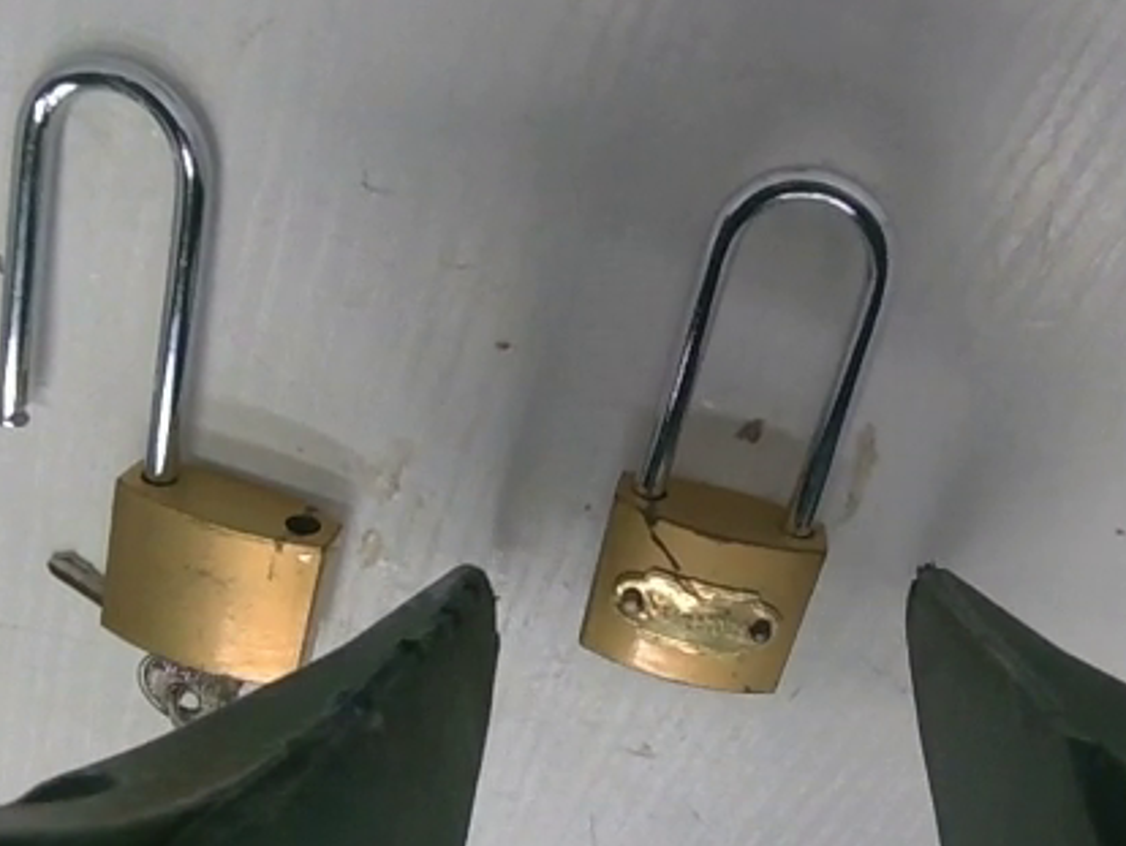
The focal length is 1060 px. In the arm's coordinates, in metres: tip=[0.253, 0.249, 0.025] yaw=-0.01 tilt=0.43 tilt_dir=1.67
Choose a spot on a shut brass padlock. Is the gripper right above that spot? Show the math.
Shut brass padlock: at (711, 599)
Spot straight below the gripper: (703, 587)
Offset right in the picture: about 0.001 m
Offset up in the picture: about 0.001 m
Picture right, in the arm's axes = (cos(yaw), sin(yaw)) = (cos(-0.01), sin(-0.01)) = (1.000, -0.010)
Picture up, in the arm's axes = (-sin(yaw), cos(yaw)) = (0.010, 1.000)
Move = offset right * picture right + offset up * picture up = 0.001 * (1.000, -0.010) + 0.001 * (0.010, 1.000) = (0.001, 0.001) m
New position = tip + move = (0.253, 0.249) + (0.001, 0.001) = (0.254, 0.250) m
Length of the move = sqrt(0.001^2 + 0.001^2) = 0.001 m
Lined up (within 0.02 m)? 0.001 < 0.02, so yes
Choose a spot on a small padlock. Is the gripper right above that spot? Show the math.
Small padlock: at (213, 561)
Spot straight below the gripper: (703, 587)
Offset right in the picture: about -0.067 m
Offset up in the picture: about 0.005 m
Picture right, in the arm's axes = (cos(yaw), sin(yaw)) = (cos(-0.01), sin(-0.01)) = (1.000, -0.010)
Picture up, in the arm's axes = (-sin(yaw), cos(yaw)) = (0.010, 1.000)
Move = offset right * picture right + offset up * picture up = -0.067 * (1.000, -0.010) + 0.005 * (0.010, 1.000) = (-0.067, 0.006) m
New position = tip + move = (0.253, 0.249) + (-0.067, 0.006) = (0.186, 0.255) m
Length of the move = sqrt((-0.067)^2 + 0.006^2) = 0.067 m
Lined up (within 0.02 m)? 0.067 >= 0.02, so no
